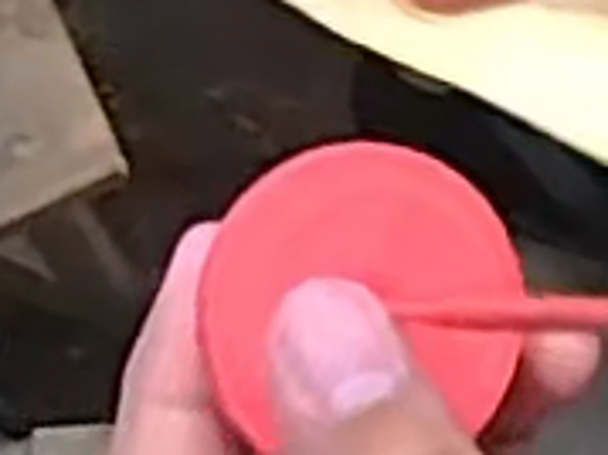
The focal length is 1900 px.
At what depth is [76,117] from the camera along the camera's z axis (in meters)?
0.518

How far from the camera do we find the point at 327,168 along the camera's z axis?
0.726ft

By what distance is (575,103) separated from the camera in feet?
0.769

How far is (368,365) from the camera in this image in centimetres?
21.1

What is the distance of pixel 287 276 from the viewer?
217mm

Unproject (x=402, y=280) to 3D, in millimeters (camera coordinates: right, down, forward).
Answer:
(11, 6, 220)

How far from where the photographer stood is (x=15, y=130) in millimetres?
519

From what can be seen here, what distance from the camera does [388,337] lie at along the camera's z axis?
0.694ft

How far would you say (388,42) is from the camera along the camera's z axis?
23.2 cm

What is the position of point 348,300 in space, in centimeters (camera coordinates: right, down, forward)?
(0.5, 0.8, 21.3)

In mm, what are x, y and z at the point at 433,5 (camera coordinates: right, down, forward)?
(16, -28, 238)

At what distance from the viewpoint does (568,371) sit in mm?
244
